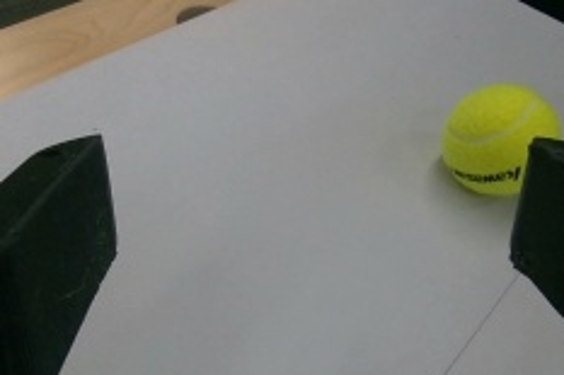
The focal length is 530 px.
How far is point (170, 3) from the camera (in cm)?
46.4
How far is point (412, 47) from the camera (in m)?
0.43
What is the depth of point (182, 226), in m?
0.28
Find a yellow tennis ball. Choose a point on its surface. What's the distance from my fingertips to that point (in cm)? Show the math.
Where the fingertips would meet: pixel (303, 190), depth: about 10.8 cm
Yellow tennis ball: pixel (504, 114), depth: about 28.9 cm
Ahead = object depth - fingertip depth = 28.9 - 10.8 = 18.1 cm
Right of the fingertips: about 11.9 cm
Down from the fingertips: about -5.0 cm
Straight-line distance = sqrt(ahead^2 + right^2 + down^2) = sqrt(18.1^2 + 11.9^2 + (-5.0)^2) = 22.2 cm
